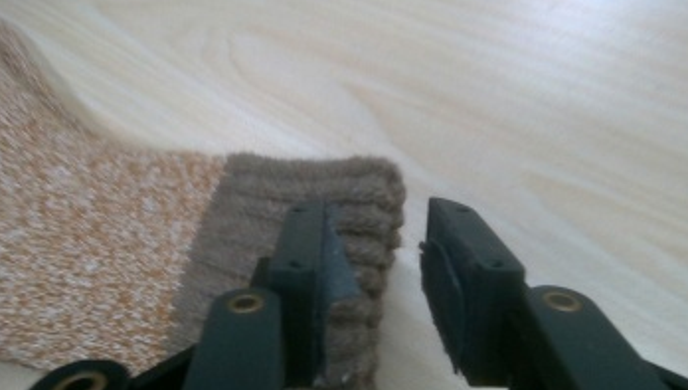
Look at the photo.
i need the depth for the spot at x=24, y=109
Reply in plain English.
The camera is 17.6cm from the spot at x=24, y=109.
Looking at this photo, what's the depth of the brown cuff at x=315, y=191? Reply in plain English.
I'd estimate 12.7cm.
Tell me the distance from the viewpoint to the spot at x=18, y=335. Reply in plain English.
12.9cm or so.
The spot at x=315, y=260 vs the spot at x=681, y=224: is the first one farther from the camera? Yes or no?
no
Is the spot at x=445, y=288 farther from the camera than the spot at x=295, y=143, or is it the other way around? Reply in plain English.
The spot at x=295, y=143 is further away.
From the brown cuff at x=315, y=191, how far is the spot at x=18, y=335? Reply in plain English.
It comes to 10.2cm.
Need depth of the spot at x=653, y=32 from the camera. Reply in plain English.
I'd say 18.2cm.
